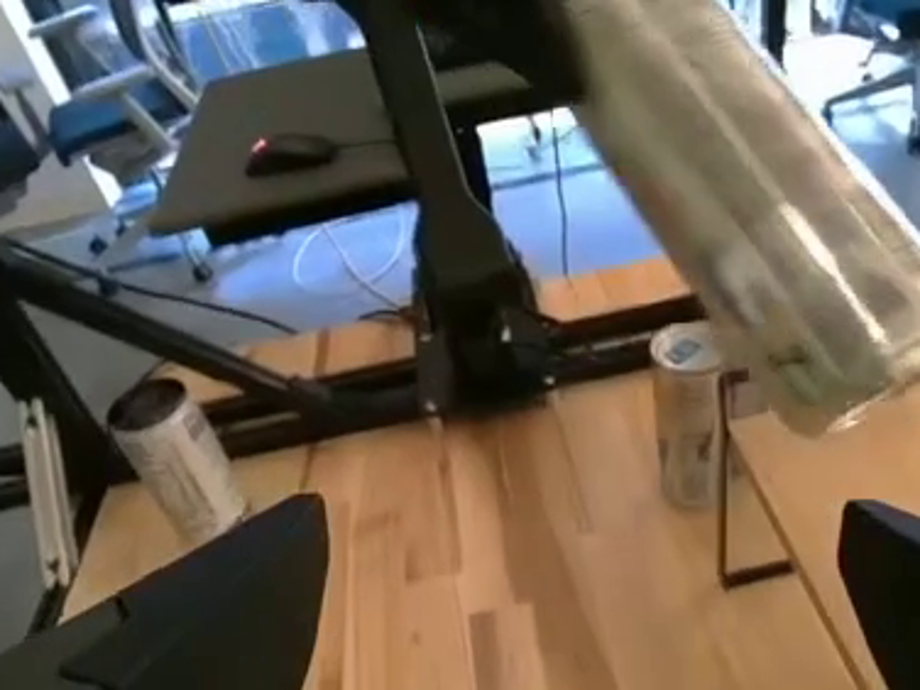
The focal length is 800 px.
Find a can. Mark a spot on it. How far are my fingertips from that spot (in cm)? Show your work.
Where the fingertips would meet: pixel (606, 525), depth ≈ 10.9 cm
Can: pixel (157, 424), depth ≈ 52.0 cm
Forward = object depth - fingertip depth = 52.0 - 10.9 = 41.1 cm
Right of the fingertips ≈ -25.5 cm
Down from the fingertips ≈ 0.4 cm
Distance = sqrt(forward^2 + right^2 + down^2) = sqrt(41.1^2 + (-25.5)^2 + 0.4^2) = 48.4 cm
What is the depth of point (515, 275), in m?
0.636
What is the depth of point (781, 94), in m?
0.214
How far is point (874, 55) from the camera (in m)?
2.893
